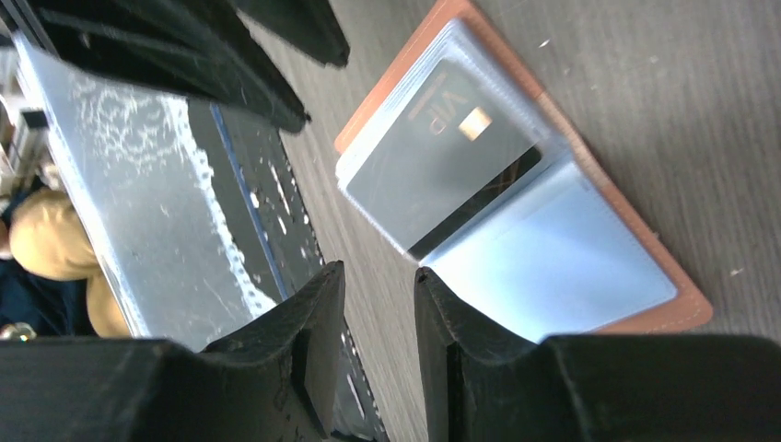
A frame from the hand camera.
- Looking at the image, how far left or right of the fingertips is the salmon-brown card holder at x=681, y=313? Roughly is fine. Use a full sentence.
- Lining my fingers up with the salmon-brown card holder takes a sideways move of 11 centimeters right.
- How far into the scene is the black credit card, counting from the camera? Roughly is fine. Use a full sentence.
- Along the camera's viewing axis, the black credit card is 17 centimeters out.
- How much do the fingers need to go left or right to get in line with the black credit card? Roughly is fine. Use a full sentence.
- To be in line with the black credit card, the fingertips should slide 3 centimeters right.
